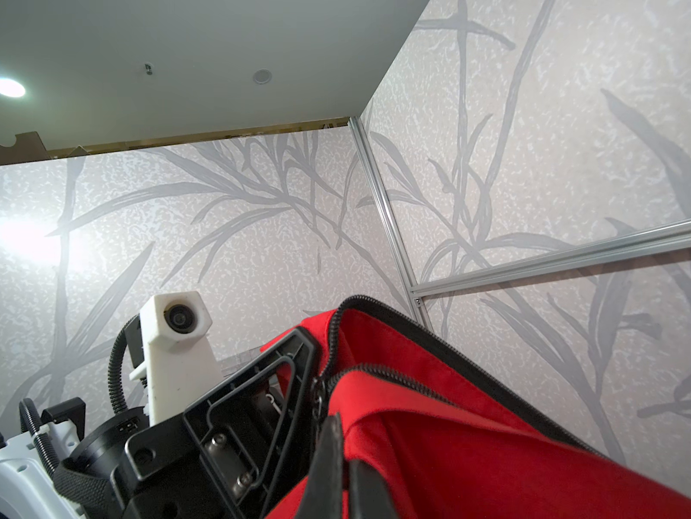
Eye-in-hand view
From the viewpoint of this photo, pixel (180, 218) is 73.1 cm away.
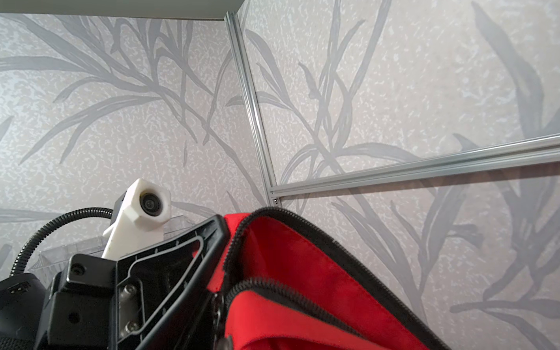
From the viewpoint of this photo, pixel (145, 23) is 74.2 cm away.
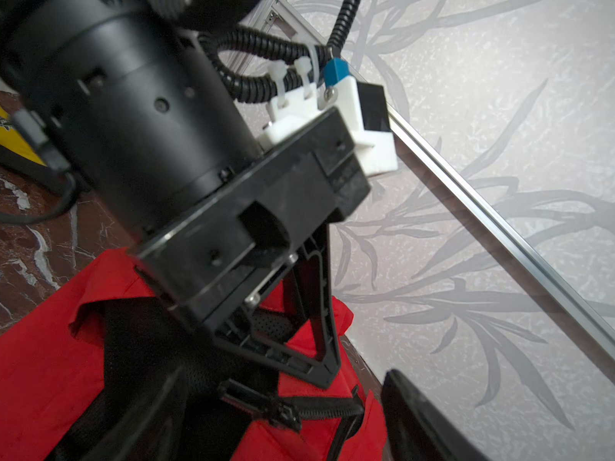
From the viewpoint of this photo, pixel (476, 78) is 54.0 cm away.
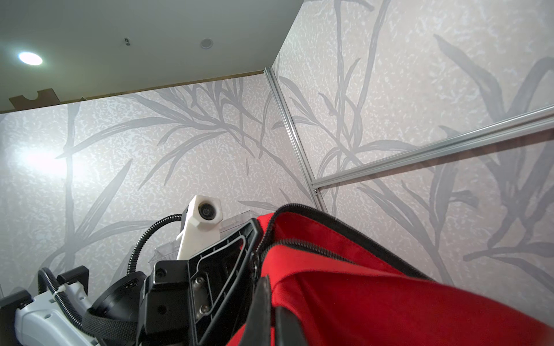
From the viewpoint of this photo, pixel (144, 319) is 13.0 cm away.
